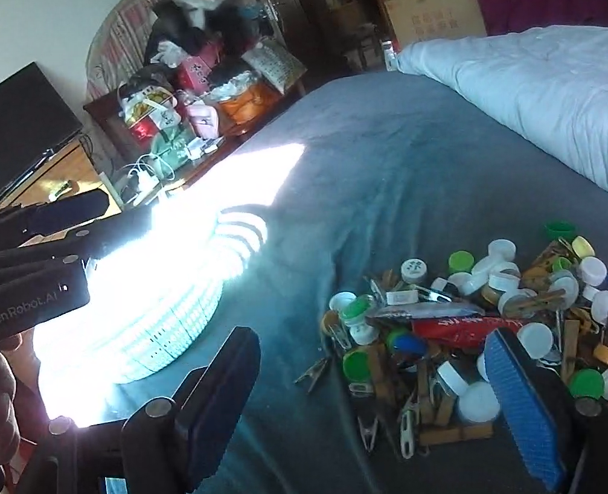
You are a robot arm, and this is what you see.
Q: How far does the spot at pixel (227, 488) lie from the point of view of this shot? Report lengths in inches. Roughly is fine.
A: ~11 in
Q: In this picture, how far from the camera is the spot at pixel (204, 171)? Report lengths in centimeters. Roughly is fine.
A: ~163 cm
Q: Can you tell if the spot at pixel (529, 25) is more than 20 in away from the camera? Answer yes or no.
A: yes
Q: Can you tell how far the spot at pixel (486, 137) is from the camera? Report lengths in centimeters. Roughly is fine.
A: ~61 cm
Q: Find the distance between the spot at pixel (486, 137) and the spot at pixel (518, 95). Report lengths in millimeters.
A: ~106 mm
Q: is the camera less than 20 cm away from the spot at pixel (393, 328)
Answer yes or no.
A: no
